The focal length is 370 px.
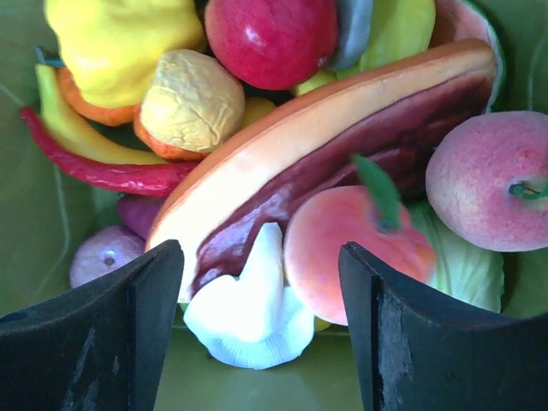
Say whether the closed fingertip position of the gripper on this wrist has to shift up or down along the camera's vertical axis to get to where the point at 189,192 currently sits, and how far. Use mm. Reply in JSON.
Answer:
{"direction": "up", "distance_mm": 26}

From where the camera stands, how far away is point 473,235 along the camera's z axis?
19.0 centimetres

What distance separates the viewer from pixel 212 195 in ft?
0.697

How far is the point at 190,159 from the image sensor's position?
276 millimetres

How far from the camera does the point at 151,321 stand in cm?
11.2

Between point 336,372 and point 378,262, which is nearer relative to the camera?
point 378,262

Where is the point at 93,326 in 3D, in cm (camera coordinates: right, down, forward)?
(-3.7, 2.5, 7.7)

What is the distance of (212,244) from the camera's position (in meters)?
0.228

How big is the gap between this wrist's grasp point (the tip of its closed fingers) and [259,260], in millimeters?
59

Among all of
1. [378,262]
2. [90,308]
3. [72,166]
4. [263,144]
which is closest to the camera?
[90,308]

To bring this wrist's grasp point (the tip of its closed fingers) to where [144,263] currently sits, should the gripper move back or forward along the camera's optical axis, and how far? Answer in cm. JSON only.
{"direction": "back", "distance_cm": 3.5}

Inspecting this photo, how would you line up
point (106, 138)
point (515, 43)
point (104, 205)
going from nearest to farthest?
point (515, 43) < point (106, 138) < point (104, 205)

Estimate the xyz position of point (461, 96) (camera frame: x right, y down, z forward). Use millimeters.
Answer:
(109, -63, 214)

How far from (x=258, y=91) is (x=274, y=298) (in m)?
0.132

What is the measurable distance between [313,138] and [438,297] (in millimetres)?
133

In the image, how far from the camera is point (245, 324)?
218 mm

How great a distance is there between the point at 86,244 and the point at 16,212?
0.185ft

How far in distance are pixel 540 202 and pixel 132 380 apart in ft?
0.601

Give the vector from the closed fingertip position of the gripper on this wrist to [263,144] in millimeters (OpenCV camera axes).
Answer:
(0, -51, 54)

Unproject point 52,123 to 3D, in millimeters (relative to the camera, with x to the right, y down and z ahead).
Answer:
(-173, -64, 288)

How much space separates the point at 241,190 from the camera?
0.213m

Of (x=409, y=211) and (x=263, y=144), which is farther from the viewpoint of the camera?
(x=409, y=211)

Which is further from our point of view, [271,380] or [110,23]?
[271,380]

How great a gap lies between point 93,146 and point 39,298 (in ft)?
0.418

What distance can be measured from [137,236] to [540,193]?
28.3 centimetres

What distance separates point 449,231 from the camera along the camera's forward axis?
0.220m

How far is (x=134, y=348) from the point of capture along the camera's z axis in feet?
0.324
